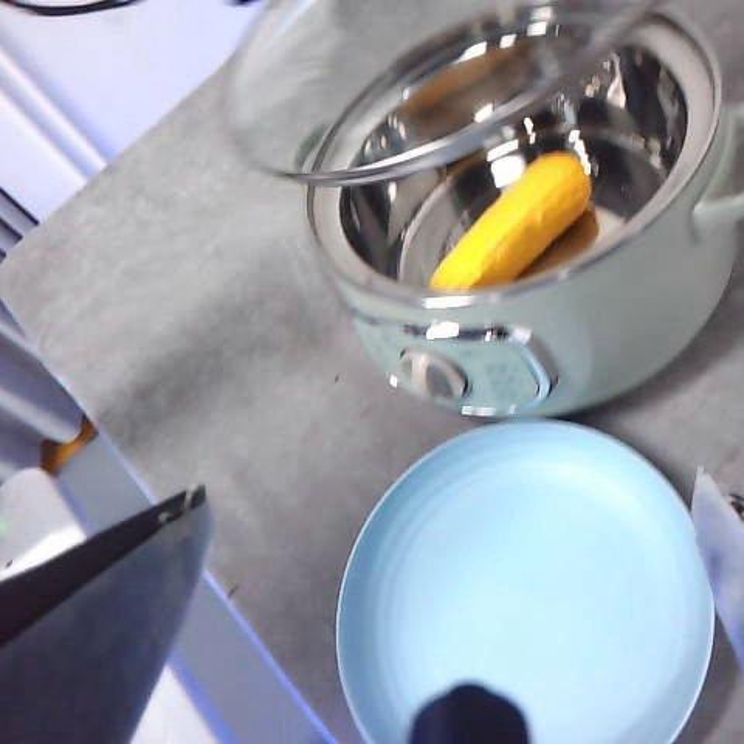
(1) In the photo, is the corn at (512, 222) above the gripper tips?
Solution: Yes.
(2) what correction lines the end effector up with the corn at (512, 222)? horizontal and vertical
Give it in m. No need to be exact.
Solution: The gripper is lined up with the corn at (512, 222) once it moves 0.03m right and 0.00m up.
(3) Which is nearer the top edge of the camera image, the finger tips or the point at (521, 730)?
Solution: The finger tips are nearer the top of the camera image than the point at (521, 730).
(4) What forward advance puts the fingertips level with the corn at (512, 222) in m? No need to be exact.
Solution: Along the gripper's pointing direction, the corn at (512, 222) lies ahead of the fingertips by 0.31m.
